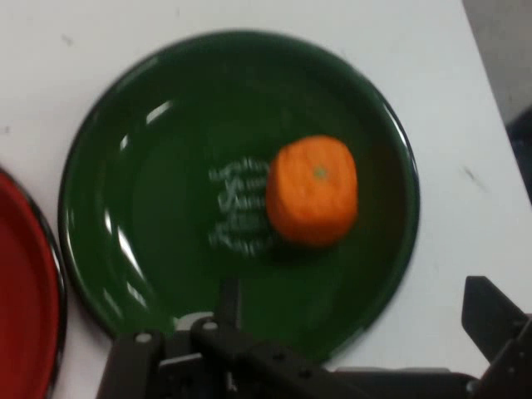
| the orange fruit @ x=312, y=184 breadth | 57 mm |
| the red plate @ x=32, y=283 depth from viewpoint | 312 mm |
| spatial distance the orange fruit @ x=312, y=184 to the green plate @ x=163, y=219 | 105 mm |
